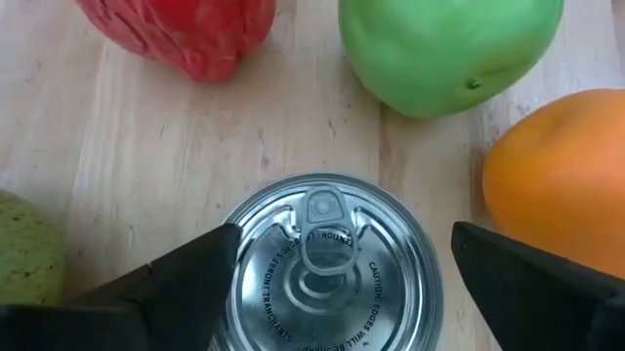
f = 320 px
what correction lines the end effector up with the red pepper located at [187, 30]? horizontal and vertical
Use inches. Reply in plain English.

Needs 2.0 inches to the left and 2.6 inches up to point at the red pepper located at [187, 30].

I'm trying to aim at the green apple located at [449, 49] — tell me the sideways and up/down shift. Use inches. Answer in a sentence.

1.3 inches to the right and 2.4 inches up should do it.

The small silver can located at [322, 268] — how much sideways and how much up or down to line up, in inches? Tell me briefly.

You'd go 0.3 inches to the left and 0.7 inches down.

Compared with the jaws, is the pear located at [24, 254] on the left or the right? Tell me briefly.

Left!

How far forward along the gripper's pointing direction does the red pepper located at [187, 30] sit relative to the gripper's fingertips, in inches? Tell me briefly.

Approximately 0.5 inches.

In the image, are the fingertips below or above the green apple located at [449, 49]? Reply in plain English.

In the image, the fingertips are below the green apple located at [449, 49].

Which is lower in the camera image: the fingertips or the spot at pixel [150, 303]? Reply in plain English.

In the camera image, the spot at pixel [150, 303] appears lower than the fingertips.

